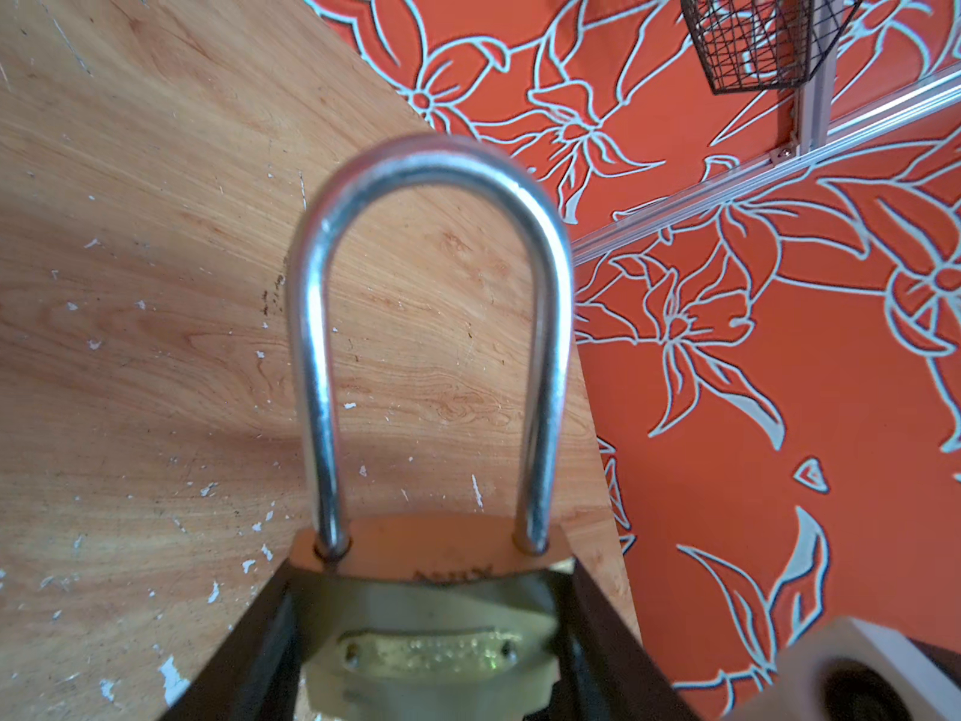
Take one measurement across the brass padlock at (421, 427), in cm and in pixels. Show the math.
True span ≈ 4.6 cm
Opposite edges: (303, 427), (560, 427)
Span in the image = 560 - 303 = 257 px
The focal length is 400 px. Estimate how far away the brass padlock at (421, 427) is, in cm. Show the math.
Depth = focal length × true span / span in the image = 400 × 4.6 / 257 = 7.2 cm
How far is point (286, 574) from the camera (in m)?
0.08
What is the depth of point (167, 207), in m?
0.23
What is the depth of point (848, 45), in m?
0.49
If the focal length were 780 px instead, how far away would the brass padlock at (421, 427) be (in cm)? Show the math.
Depth = focal length × true span / span in the image = 780 × 4.6 / 257 = 14.0 cm
